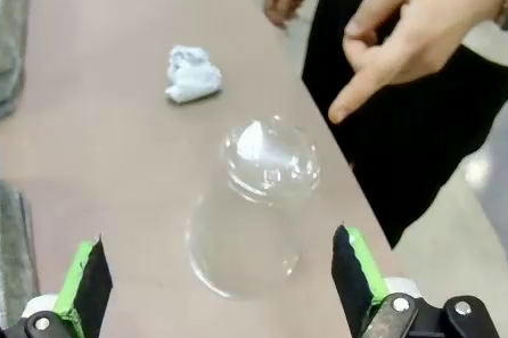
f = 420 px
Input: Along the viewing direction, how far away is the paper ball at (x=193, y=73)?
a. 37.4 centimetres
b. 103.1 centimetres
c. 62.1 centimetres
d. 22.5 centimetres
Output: a.
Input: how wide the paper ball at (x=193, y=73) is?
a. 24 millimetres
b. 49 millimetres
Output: b.
